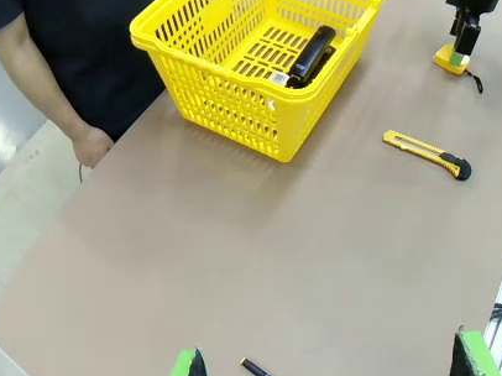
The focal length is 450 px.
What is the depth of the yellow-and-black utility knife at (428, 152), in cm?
69.9
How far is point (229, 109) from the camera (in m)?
0.556
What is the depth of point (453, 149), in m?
0.674
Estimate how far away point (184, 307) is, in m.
0.535
